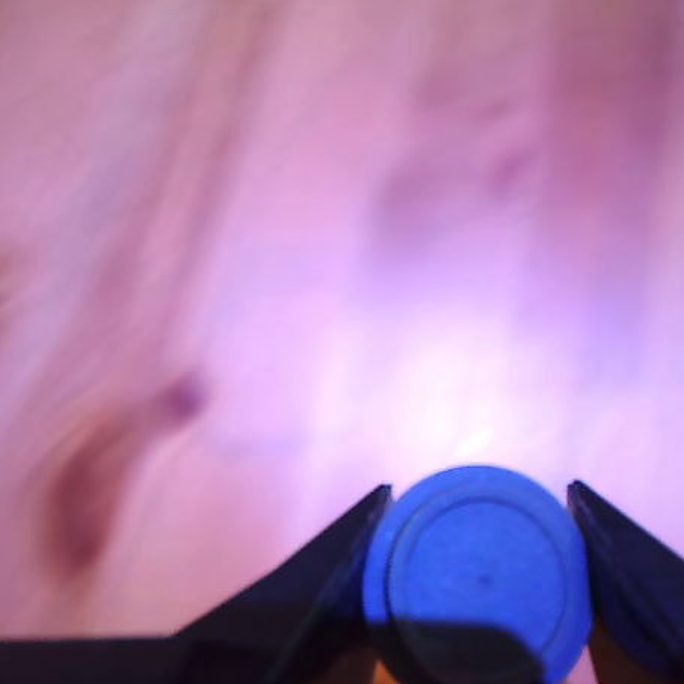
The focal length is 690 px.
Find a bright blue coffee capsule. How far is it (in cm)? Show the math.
Position in the image: (477, 585)
Opposite edges: (363, 598), (586, 577)
Size in the image = sqrt((586 - 363)**2 + (598 - 577)**2) = 224 px
True size ~ 3.3 cm
Distance from the camera = focal length * true size / size in the image = 690 * 3.3 / 224 = 10.2 cm
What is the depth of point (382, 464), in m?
0.199
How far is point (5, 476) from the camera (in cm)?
19.4
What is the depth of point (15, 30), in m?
0.235
